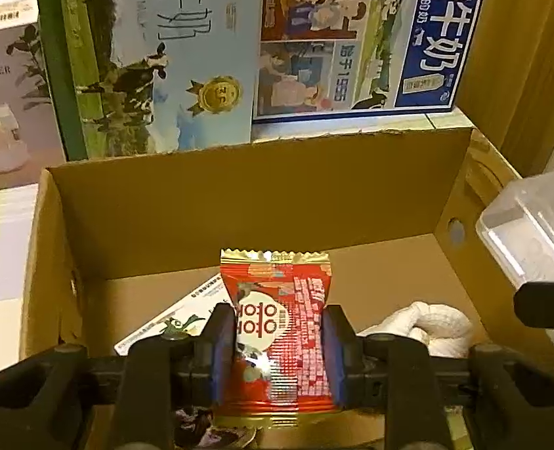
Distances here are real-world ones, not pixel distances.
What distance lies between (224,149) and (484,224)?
0.607 ft

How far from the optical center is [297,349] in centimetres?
14.7

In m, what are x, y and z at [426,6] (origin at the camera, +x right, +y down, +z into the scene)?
(0.170, -0.247, 0.500)

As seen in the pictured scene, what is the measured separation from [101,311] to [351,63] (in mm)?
378

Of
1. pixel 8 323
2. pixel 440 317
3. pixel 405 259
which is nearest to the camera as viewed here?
pixel 440 317

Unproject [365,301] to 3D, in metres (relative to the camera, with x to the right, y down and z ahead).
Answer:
(0.074, 0.065, 0.406)

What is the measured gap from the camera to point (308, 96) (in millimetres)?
558

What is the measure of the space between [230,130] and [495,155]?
0.28m

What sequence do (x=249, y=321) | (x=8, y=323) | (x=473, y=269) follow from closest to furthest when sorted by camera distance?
(x=249, y=321) → (x=8, y=323) → (x=473, y=269)

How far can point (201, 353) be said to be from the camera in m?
0.11

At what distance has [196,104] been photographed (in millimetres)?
478

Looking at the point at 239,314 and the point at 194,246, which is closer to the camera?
the point at 239,314

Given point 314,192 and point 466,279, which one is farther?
point 466,279

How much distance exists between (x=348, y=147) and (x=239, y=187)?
84 mm

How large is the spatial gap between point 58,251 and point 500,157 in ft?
1.06

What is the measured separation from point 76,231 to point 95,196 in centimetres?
3.8

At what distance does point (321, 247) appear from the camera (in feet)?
1.42

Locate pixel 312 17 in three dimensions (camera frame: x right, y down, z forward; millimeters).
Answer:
(38, -219, 484)

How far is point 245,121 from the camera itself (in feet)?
1.70

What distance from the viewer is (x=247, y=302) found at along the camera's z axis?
15.7 centimetres

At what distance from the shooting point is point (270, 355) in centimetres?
14.6

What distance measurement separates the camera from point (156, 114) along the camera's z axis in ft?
1.54
